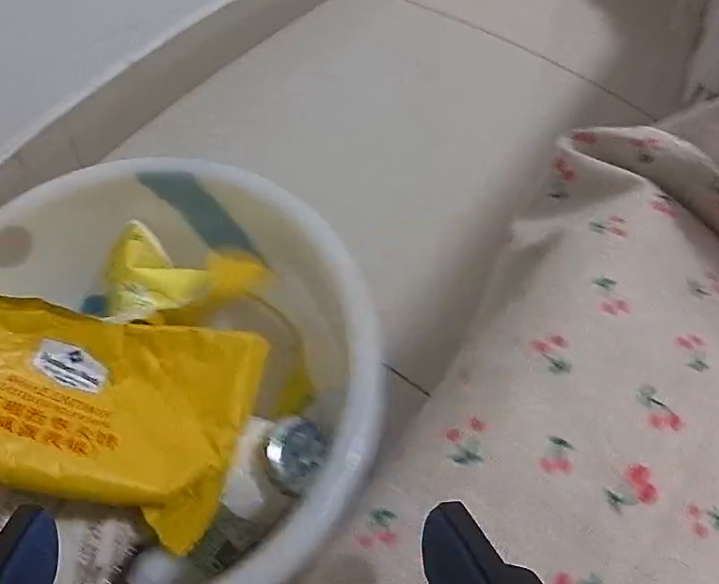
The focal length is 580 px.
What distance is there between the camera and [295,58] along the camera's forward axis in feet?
2.496

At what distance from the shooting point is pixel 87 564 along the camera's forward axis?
150 millimetres

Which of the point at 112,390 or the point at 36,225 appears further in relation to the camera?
the point at 36,225

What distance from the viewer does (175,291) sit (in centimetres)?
21.0

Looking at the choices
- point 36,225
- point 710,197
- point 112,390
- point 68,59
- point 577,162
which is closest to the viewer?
point 112,390

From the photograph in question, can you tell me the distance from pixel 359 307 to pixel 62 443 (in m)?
0.100

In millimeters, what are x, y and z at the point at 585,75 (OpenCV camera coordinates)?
(355, -331, 798)

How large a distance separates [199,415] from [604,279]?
0.139 metres

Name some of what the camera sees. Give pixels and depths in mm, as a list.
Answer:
- bin (367, 319): 181 mm
- yellow wrapper (68, 395): 156 mm

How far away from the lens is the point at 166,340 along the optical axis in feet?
0.558

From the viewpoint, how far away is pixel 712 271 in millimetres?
194

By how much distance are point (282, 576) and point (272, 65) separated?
2.395 feet

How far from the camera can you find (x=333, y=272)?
0.193 metres

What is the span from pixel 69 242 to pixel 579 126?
68.0 centimetres

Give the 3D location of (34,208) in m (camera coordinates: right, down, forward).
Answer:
(-0.132, -0.038, 0.213)

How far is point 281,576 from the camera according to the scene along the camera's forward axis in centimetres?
13.7

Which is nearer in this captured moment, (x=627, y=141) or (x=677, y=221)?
(x=677, y=221)

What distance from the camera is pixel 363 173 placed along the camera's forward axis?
2.101 ft
